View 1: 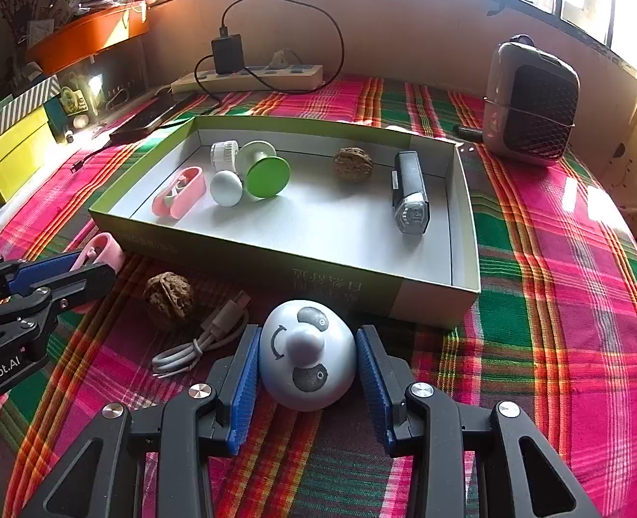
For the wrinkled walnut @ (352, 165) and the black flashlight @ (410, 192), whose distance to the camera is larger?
the wrinkled walnut

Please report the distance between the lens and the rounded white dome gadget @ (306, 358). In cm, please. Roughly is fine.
about 10 centimeters

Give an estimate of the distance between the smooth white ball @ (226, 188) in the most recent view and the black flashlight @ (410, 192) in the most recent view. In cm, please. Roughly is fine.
about 12 centimeters

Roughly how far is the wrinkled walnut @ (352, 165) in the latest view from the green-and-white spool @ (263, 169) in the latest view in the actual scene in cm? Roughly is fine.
about 7 centimeters

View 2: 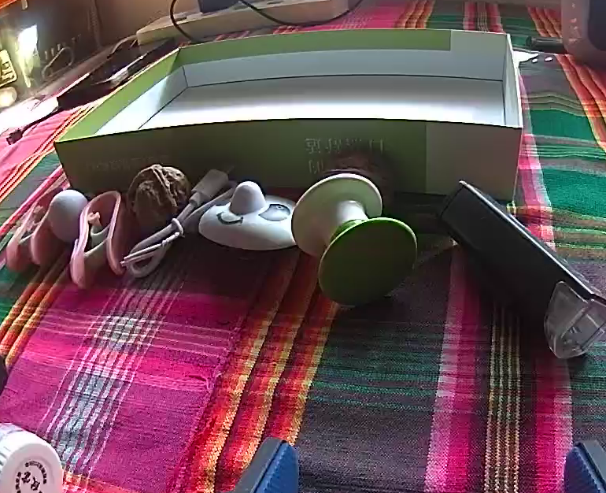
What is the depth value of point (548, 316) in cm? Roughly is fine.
about 12 centimeters

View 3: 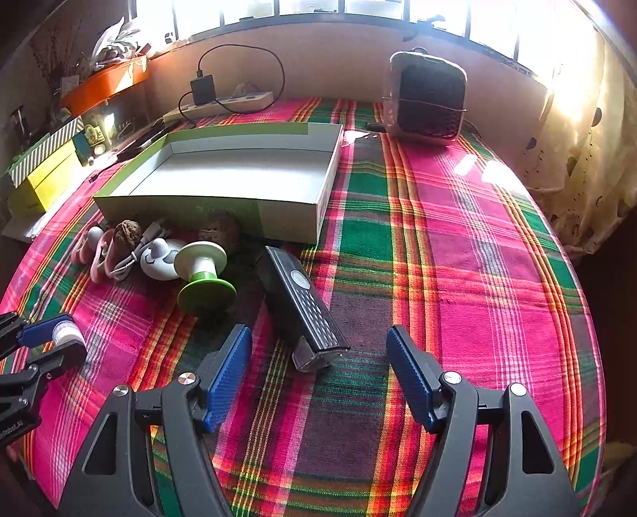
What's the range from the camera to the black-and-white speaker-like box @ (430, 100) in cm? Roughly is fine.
about 23 centimeters

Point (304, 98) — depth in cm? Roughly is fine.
about 46 centimeters

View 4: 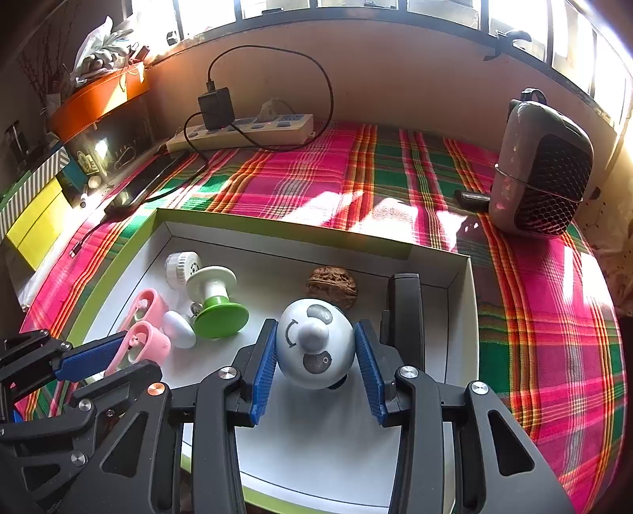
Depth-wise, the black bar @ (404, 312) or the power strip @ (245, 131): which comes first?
the black bar

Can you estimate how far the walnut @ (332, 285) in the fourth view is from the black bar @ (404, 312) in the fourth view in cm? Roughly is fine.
about 4 centimeters

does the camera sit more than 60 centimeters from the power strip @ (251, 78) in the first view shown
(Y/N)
N

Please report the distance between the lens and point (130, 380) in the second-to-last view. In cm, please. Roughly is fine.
about 10 centimeters

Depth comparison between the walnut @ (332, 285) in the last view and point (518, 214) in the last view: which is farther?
point (518, 214) in the last view

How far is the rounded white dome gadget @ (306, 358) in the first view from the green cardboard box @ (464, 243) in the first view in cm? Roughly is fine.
about 11 centimeters

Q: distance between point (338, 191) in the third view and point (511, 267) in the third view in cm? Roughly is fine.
about 17 centimeters

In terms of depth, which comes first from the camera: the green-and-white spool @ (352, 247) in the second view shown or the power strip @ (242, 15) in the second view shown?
the green-and-white spool

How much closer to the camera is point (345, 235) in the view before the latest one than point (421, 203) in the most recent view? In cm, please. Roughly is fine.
4 centimeters

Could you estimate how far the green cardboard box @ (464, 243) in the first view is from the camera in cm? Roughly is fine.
about 16 centimeters

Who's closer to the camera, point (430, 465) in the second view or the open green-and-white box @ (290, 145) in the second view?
point (430, 465) in the second view

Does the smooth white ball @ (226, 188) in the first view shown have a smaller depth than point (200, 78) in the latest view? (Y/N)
Y

